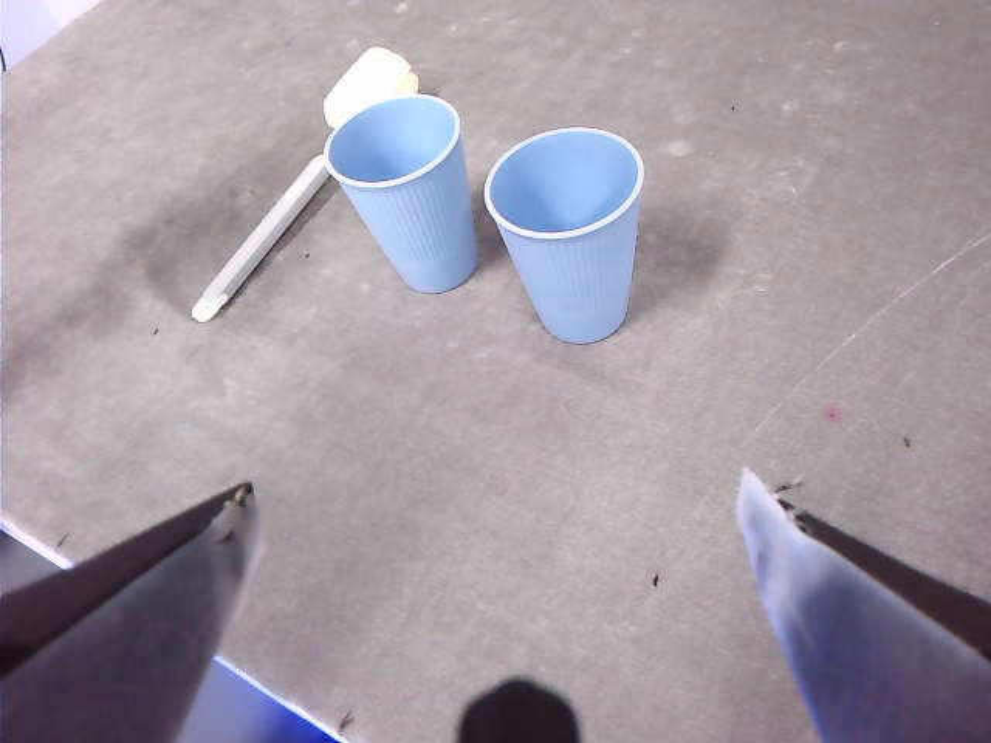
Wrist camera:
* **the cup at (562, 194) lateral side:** Right.
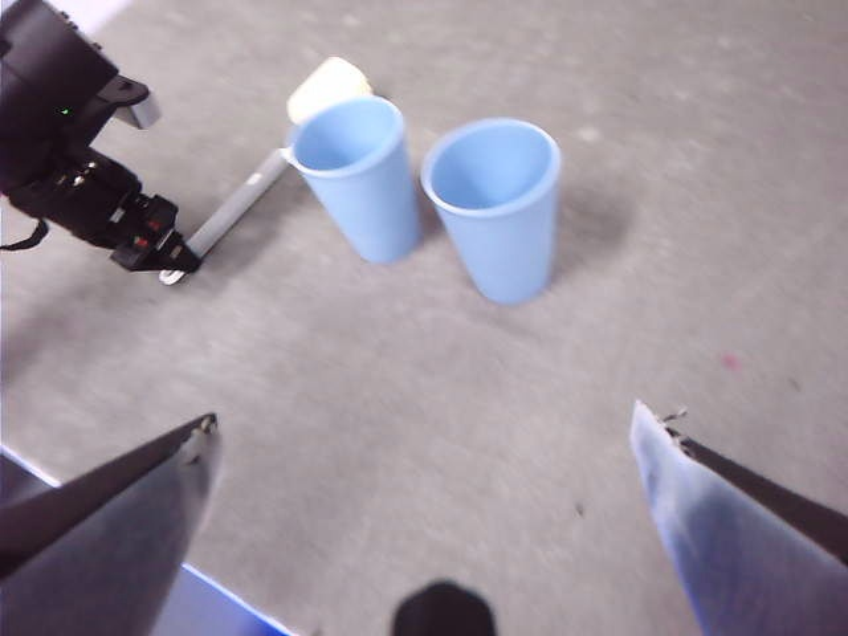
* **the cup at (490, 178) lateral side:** Right.
